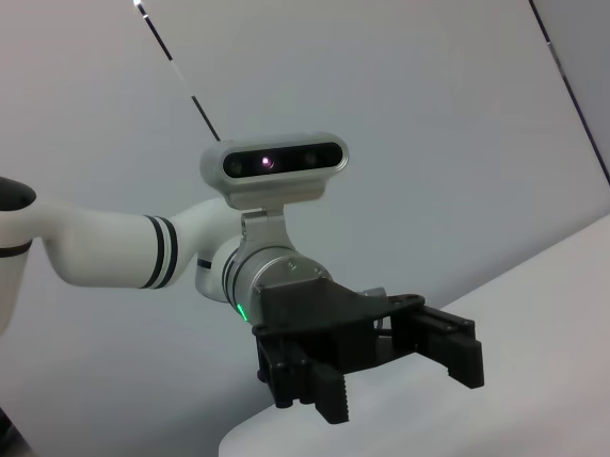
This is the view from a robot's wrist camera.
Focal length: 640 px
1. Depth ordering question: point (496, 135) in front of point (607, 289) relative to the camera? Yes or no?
No
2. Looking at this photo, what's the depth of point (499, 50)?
It's 75.6cm away.
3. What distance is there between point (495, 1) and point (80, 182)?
approx 51.2cm
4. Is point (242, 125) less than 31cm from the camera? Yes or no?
No
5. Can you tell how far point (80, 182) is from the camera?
About 73.7cm.
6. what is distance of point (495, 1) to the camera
The depth is 73.9cm.
